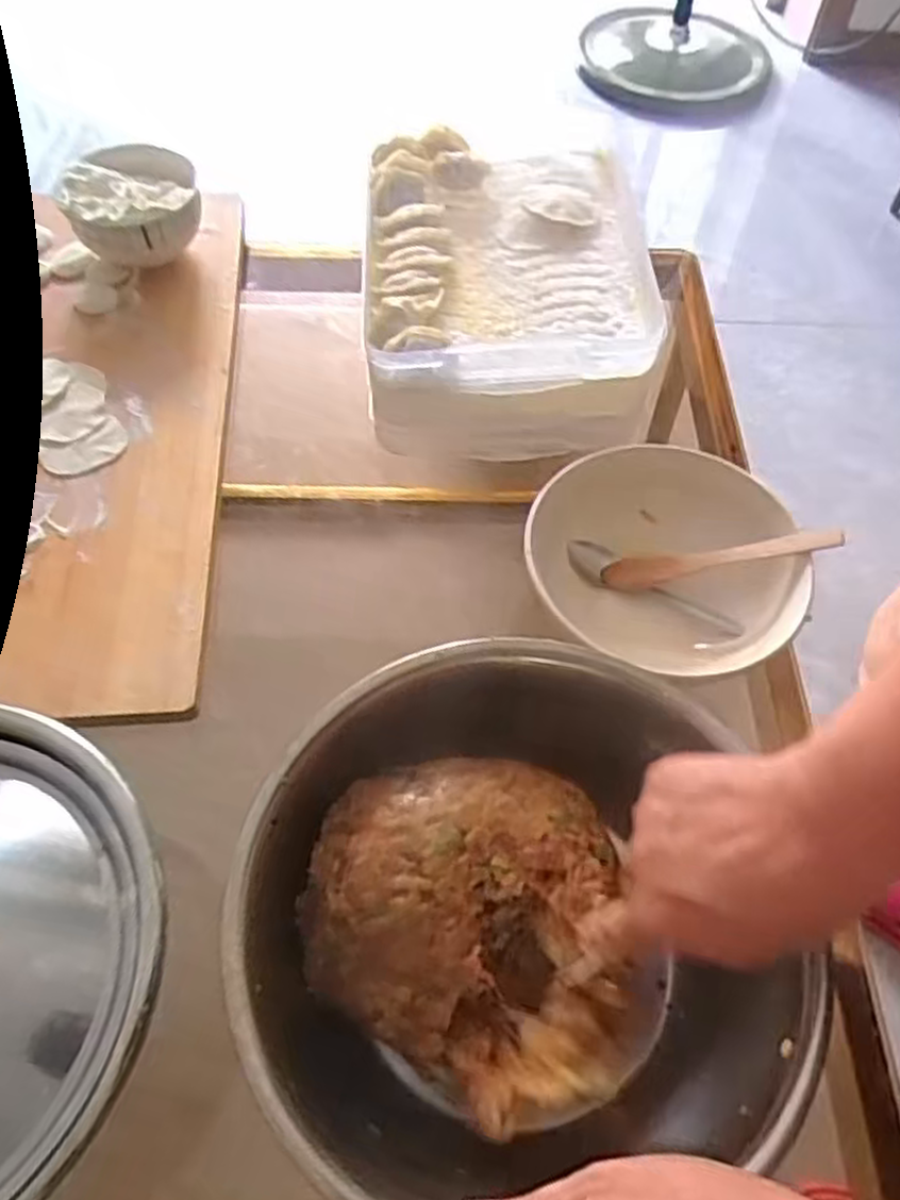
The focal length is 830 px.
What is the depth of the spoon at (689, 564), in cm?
55.8
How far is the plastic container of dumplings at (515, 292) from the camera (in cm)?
69.3
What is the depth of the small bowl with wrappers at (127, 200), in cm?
73.7
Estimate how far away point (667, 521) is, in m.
0.538
